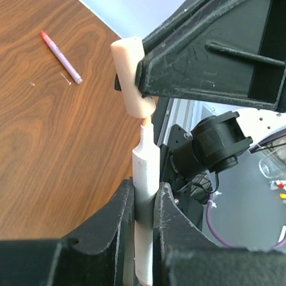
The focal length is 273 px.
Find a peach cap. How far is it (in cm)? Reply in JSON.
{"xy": [128, 67], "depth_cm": 10.1}
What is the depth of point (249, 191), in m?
0.686
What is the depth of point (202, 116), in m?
0.707
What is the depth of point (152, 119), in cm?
56.2
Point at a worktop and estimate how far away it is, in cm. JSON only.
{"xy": [11, 154], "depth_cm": 32.7}
